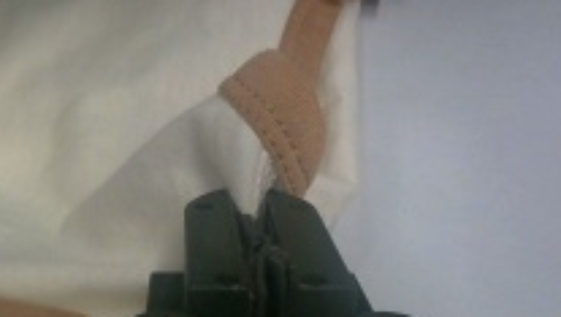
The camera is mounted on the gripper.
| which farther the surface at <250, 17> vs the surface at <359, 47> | The surface at <359, 47>. |
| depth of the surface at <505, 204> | 14.9 cm. |
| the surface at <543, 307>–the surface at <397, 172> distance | 4.4 cm. |
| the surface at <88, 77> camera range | 14.7 cm. |
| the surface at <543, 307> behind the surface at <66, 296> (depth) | 3.1 cm. |
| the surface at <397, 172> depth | 15.3 cm. |
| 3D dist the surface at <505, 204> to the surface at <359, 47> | 5.6 cm. |
